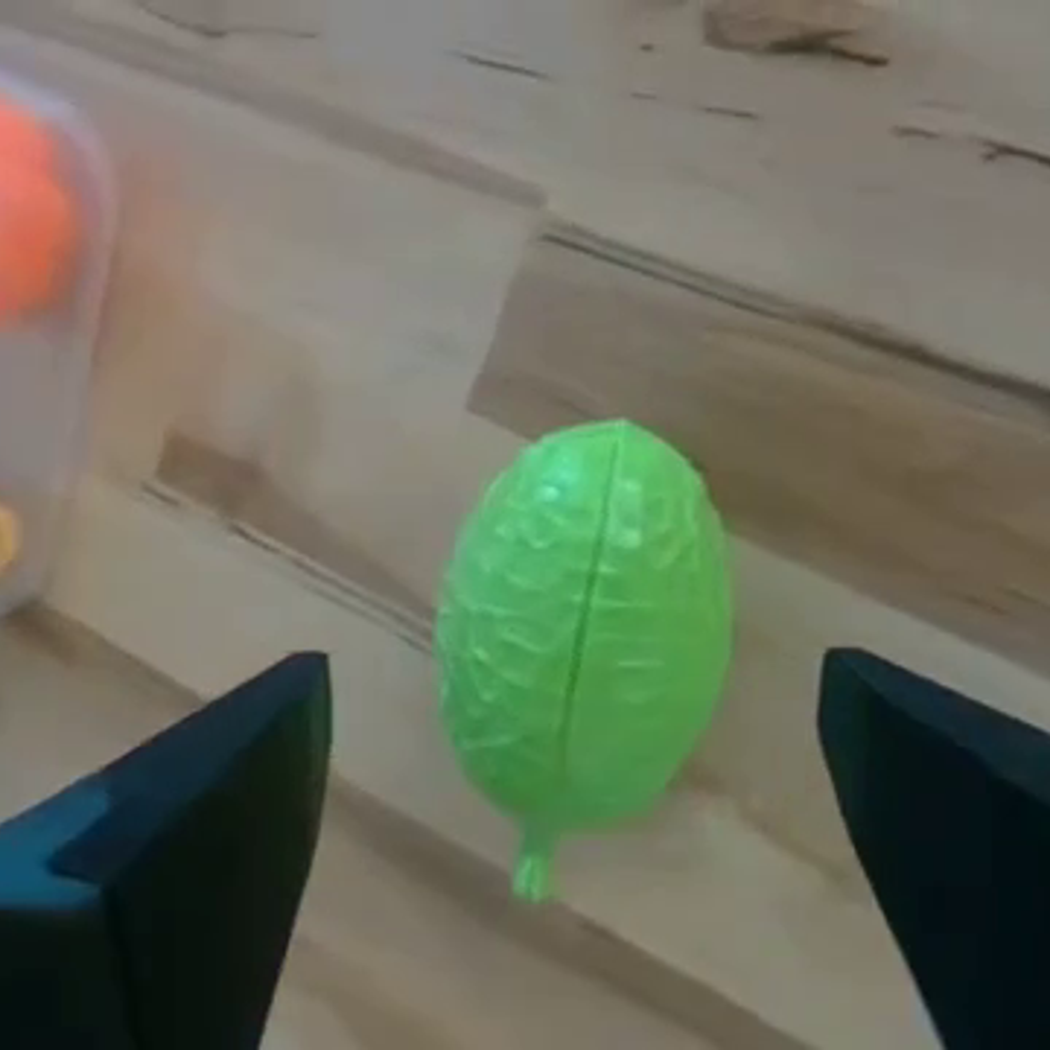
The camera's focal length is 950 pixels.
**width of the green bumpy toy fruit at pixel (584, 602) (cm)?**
4.7 cm.

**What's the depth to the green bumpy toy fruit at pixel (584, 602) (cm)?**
14.5 cm.

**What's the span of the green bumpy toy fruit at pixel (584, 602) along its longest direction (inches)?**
2.6 in.

